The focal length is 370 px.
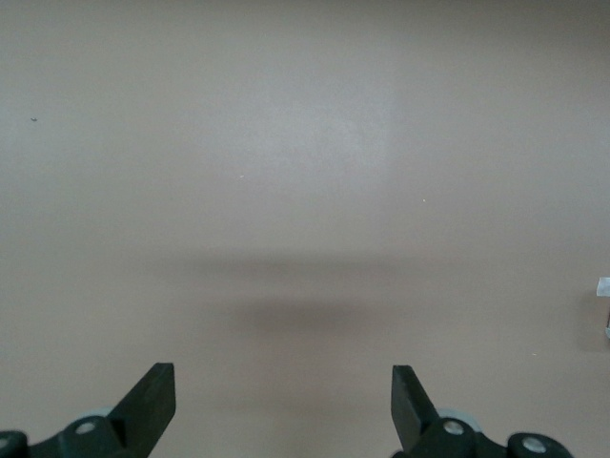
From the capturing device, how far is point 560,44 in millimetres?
522

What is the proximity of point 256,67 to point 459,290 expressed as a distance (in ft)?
1.475

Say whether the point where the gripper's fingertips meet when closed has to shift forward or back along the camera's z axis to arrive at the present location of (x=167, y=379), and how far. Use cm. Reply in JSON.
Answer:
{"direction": "back", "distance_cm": 1.9}

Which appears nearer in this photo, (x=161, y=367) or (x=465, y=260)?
(x=161, y=367)

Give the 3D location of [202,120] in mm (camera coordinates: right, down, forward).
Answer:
(-153, -163, 533)

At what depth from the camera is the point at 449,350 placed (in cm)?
58.1

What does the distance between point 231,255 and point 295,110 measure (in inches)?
9.22

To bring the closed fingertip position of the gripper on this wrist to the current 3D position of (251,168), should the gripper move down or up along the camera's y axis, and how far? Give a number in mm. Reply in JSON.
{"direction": "up", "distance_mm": 157}

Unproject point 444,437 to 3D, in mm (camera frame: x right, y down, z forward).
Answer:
(38, 56, 101)

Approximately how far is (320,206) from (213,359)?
292 mm

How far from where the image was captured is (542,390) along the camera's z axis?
591mm

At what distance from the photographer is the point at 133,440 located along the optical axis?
0.384 feet

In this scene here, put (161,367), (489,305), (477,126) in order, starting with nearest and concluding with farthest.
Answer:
(161,367), (477,126), (489,305)

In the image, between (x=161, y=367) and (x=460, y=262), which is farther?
(x=460, y=262)

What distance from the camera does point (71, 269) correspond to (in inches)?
22.07

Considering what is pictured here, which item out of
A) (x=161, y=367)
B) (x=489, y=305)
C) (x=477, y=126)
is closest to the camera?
(x=161, y=367)

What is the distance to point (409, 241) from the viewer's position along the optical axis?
0.558 m

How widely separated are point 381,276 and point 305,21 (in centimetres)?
38.4

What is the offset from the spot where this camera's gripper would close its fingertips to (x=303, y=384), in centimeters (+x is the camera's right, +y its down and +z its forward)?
(0.3, 17.8, 42.3)

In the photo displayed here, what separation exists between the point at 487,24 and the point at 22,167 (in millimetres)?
704

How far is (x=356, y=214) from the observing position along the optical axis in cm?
55.2

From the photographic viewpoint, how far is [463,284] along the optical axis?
1.863ft

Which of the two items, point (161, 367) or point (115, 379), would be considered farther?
point (115, 379)

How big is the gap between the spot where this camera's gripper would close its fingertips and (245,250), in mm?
405

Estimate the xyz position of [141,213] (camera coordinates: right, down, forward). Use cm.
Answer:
(-24.9, -3.0, 55.0)

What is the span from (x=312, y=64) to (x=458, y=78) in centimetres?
21.2

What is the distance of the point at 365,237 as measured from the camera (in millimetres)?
557
